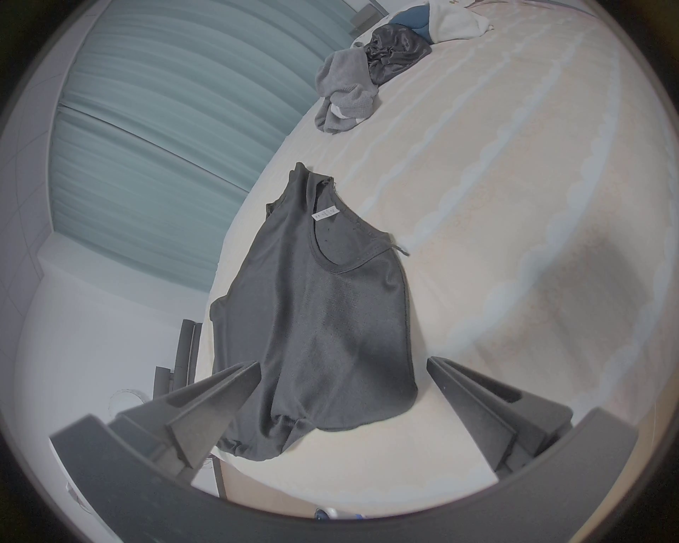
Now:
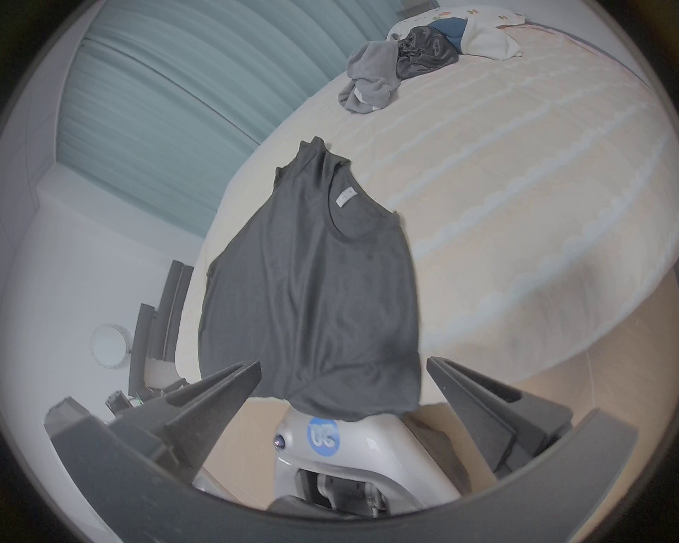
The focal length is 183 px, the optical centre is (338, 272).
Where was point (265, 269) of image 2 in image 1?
[266, 340]
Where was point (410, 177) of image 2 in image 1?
[441, 186]
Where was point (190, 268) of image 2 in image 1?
[200, 324]
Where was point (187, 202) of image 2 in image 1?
[189, 259]
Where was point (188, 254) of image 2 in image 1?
[196, 311]
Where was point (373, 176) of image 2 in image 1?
[386, 196]
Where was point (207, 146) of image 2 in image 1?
[198, 201]
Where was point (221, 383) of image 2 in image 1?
on the gripper
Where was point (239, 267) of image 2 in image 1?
[240, 335]
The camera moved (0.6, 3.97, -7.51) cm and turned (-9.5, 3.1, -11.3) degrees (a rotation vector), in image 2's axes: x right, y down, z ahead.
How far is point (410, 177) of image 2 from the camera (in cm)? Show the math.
Match in image 1: (441, 186)
Lens distortion: too large to triangulate
Depth by eye ≈ 19.9 cm
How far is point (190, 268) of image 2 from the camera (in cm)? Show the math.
Match in image 1: (200, 324)
Lens distortion: too large to triangulate
Depth by eye ≈ 195.3 cm
